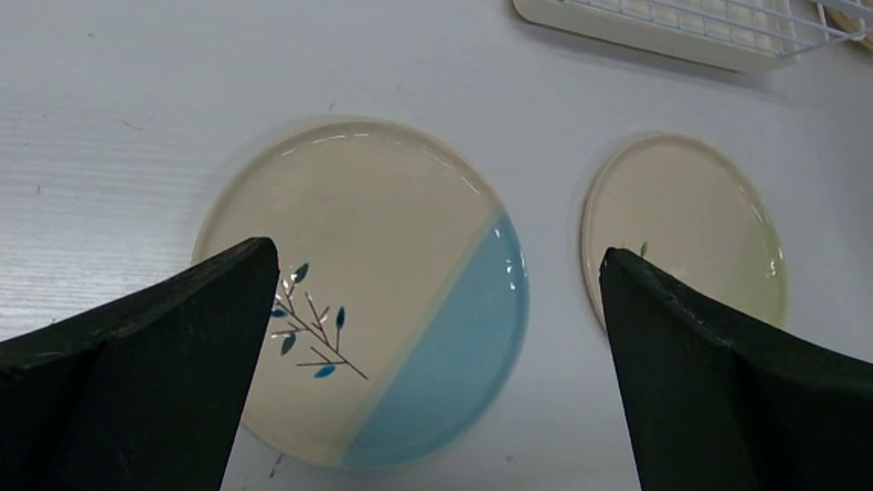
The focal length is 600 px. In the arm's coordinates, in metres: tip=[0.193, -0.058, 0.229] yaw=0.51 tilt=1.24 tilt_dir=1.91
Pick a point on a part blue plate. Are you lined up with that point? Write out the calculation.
Part blue plate: at (372, 282)
Going straight down, the gripper lands at: (284, 327)
Gap right in the picture ~ 0.049 m
Gap up in the picture ~ 0.029 m
Picture right, in the arm's axes = (cos(yaw), sin(yaw)) = (cos(0.51), sin(0.51)) = (0.873, 0.488)
Picture up, in the arm's axes = (-sin(yaw), cos(yaw)) = (-0.488, 0.873)
Move = gap right * picture right + gap up * picture up = 0.049 * (0.873, 0.488) + 0.029 * (-0.488, 0.873) = (0.029, 0.049) m
Goal = tip + move = (0.193, -0.058) + (0.029, 0.049) = (0.222, -0.009) m
Distance to move = sqrt(0.029**2 + 0.049**2) = 0.057 m
Lined up (within 0.02 m)? 0.057 >= 0.02, so no
